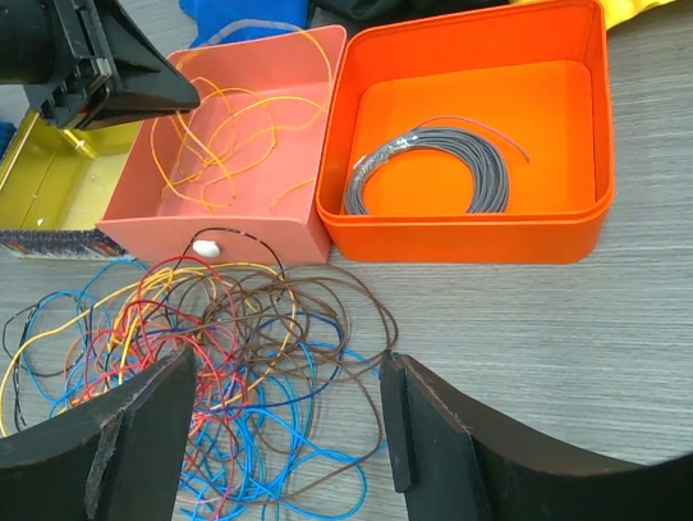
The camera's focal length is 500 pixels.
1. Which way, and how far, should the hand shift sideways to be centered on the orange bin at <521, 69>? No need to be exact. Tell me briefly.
18 centimetres right or so.
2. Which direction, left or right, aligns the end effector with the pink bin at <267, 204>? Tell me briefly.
Left!
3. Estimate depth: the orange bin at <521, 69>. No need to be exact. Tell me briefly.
The depth is 40 centimetres.
